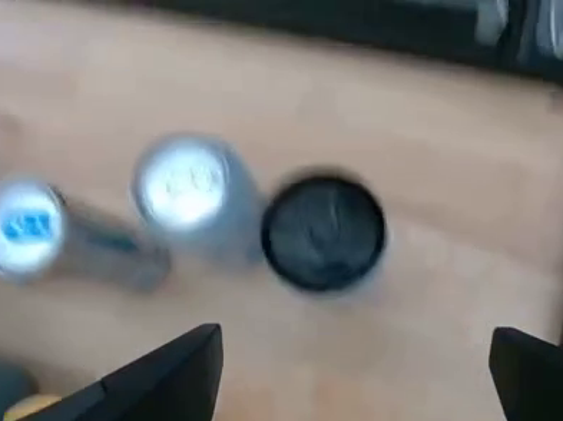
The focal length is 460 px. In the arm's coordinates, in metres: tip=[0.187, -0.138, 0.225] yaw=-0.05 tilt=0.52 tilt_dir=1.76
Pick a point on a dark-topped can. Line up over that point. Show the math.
Dark-topped can: at (324, 234)
Spot straight below the gripper: (375, 330)
Error right in the image ≈ -0.018 m
Error up in the image ≈ 0.041 m
Image right, in the arm's axes = (cos(yaw), sin(yaw)) = (cos(-0.05), sin(-0.05)) = (0.999, -0.050)
Image up, in the arm's axes = (-sin(yaw), cos(yaw)) = (0.050, 0.999)
Move = error right · image right + error up · image up = -0.018 · (0.999, -0.050) + 0.041 · (0.050, 0.999) = (-0.016, 0.042) m
New position = tip + move = (0.187, -0.138) + (-0.016, 0.042) = (0.171, -0.096) m
Length of the move = √((-0.016)² + 0.042²) = 0.045 m
Lined up before moving (within 0.02 m)? 0.045 ≥ 0.02, so no
